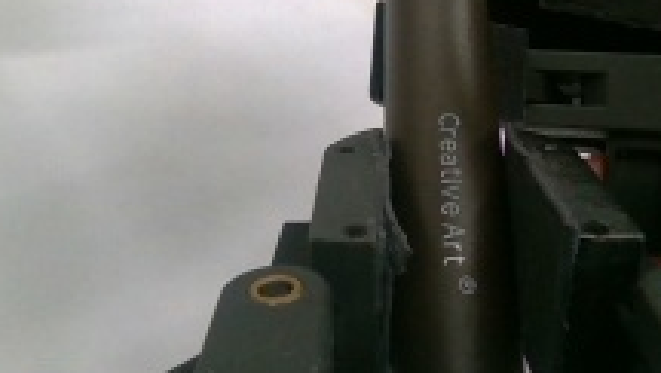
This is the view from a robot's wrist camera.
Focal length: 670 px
**how far away is the brush handle at pixel (448, 120) from the camera in this shot
In inches, please.**
3.6

**What is the depth value of pixel (439, 276) (inches)?**
3.4

**Tell me how far into the scene pixel (380, 285) sits, measured from the camera. In inches, please.**
3.0

